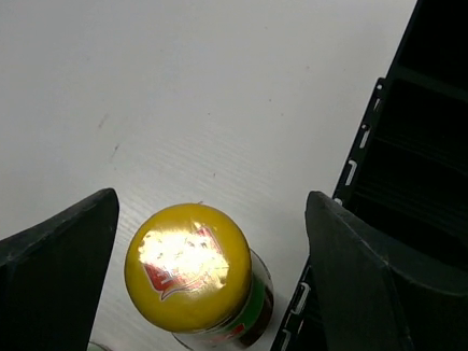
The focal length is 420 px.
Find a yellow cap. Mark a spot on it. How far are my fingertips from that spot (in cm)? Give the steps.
Where the fingertips would meet: at (209, 201), depth ~ 14.9 cm
Yellow cap: at (188, 263), depth ~ 10.2 cm
Forward = object depth - fingertip depth = 10.2 - 14.9 = -4.7 cm
Right of the fingertips ~ -0.3 cm
Down from the fingertips ~ 0.9 cm
Straight-line distance = sqrt(forward**2 + right**2 + down**2) = sqrt((-4.7)**2 + (-0.3)**2 + 0.9**2) = 4.8 cm
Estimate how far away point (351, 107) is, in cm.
32.7
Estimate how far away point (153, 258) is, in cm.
10.3
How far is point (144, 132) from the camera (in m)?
0.328
